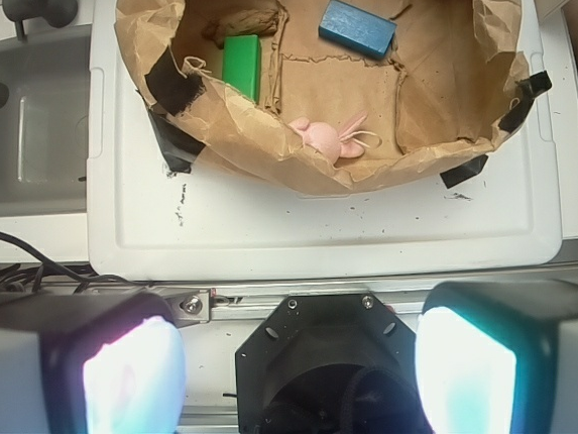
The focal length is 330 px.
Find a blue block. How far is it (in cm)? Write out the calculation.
Pixel: (357, 26)
Endpoints: (322, 16), (390, 44)
Apparent size = sqrt((390 - 322)^2 + (44 - 16)^2) = 74 px
True size ≈ 6.3 cm
Distance from the camera = focal length * true size / apparent size = 330 * 6.3 / 74 = 28.1 cm
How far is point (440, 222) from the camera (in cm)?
28.6
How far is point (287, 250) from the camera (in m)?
0.28
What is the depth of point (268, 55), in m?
0.29
